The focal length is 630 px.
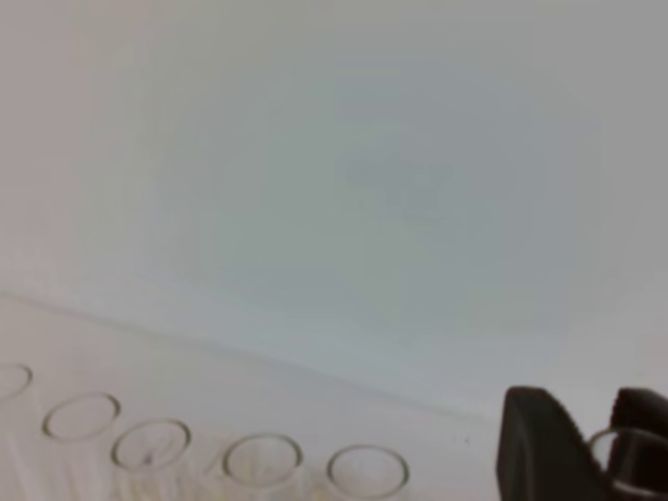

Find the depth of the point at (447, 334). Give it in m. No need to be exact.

0.36 meters, roughly.

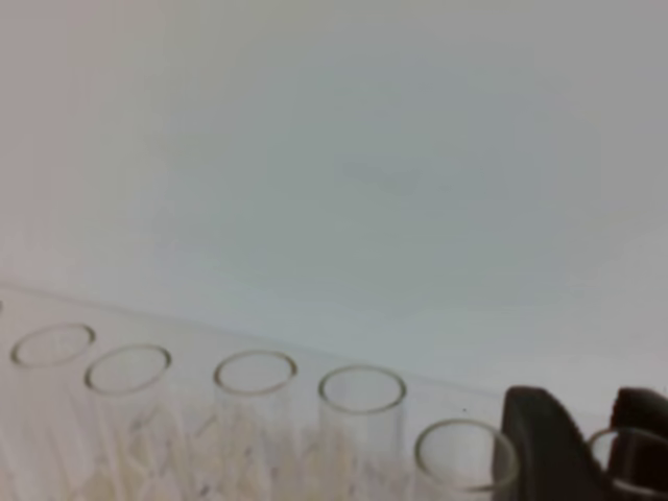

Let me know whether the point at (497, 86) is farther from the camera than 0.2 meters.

Yes

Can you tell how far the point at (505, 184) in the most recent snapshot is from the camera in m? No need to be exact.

0.32 meters.

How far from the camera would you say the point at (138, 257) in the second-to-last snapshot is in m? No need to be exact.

Close to 0.44 meters.

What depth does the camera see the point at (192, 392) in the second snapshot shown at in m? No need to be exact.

Depth: 0.36 meters.

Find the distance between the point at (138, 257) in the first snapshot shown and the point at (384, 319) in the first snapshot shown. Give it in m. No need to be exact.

Around 0.18 meters, point to point.

